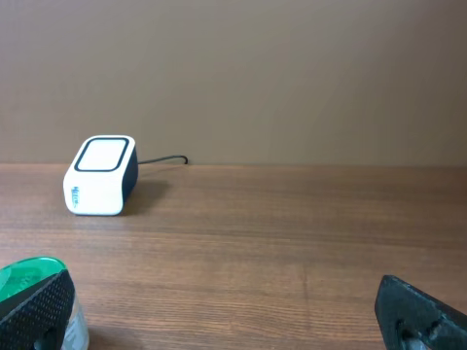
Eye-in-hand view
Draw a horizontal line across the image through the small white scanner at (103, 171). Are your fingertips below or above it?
The fingertips appear below the small white scanner at (103, 171) in the image.
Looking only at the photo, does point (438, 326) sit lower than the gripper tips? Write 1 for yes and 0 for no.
1.
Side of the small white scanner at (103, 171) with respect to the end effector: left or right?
To center on the small white scanner at (103, 171), the arm must translate left.
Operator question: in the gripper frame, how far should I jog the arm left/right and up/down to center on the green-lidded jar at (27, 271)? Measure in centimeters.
To line the gripper up with the green-lidded jar at (27, 271) in its own frame, it should move 15.6 centimetres to the left and 10.2 centimetres down.
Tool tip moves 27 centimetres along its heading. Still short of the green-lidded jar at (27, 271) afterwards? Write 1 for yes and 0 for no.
0
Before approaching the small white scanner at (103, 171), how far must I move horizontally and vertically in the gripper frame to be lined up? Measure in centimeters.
Aligning the claw with the small white scanner at (103, 171) in the tool frame takes 18.4 centimetres to the left and 12.1 centimetres down.
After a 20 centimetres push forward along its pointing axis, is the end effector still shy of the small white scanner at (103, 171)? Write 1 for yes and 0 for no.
1
